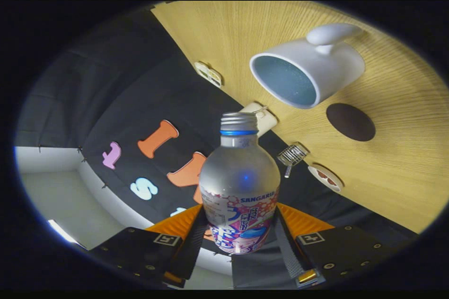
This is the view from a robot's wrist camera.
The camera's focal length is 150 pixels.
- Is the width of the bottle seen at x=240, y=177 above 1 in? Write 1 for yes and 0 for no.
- 1
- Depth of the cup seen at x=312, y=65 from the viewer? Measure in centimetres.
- about 8.3 cm
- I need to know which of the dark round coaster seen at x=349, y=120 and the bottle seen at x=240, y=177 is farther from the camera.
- the dark round coaster
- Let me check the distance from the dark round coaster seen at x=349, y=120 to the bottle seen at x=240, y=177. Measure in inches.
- about 9.0 in
